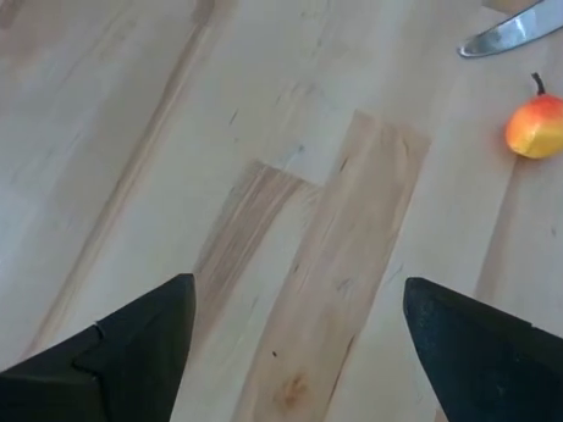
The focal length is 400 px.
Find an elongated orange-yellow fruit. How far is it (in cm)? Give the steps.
Pixel: (545, 123)
Edge pixels: (530, 156), (560, 98)
Apparent span = √((560 − 530)² + (156 − 98)²) = 65 px
Actual span ≈ 2.9 cm
Distance = focal length × actual span / apparent span = 400 × 2.9 / 65 = 17.8 cm
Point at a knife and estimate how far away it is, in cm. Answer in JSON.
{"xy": [528, 31], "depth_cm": 22.1}
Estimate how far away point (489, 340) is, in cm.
7.2
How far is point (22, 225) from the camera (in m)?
0.20
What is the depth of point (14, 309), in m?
0.19
